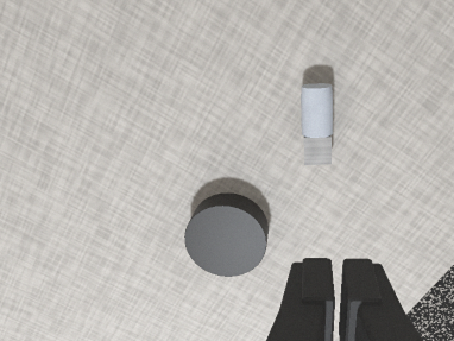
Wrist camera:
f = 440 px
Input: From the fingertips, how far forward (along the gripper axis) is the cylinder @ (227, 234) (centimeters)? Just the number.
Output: 15.9
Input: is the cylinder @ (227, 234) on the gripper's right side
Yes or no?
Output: no
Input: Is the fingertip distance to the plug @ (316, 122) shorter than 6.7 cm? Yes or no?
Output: no
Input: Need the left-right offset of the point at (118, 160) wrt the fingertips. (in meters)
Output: left by 0.128
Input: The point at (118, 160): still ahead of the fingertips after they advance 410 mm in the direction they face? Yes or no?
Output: no
